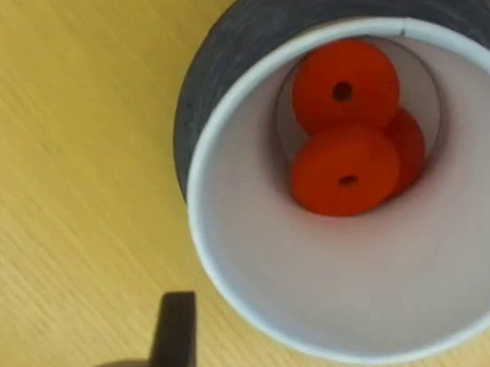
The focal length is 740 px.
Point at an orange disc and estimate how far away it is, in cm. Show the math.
Pixel: (348, 160)
Endpoints: (291, 169), (398, 169)
Size in pixels = 398 − 291 = 107 px
True size ≈ 3.5 cm
Depth = focal length × true size / size in pixels = 740 × 3.5 / 107 = 24.2 cm
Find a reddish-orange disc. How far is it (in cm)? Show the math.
Pixel: (406, 138)
Endpoints: (402, 107), (409, 187)
Size in pixels = √((409 − 402)² + (187 − 107)²) = 80 px
True size ≈ 2.8 cm
Depth = focal length × true size / size in pixels = 740 × 2.8 / 80 = 25.9 cm
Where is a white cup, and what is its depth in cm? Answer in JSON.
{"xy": [370, 289], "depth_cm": 21.6}
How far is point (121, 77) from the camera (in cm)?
28.8
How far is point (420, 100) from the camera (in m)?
0.270
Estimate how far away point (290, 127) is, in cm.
27.4
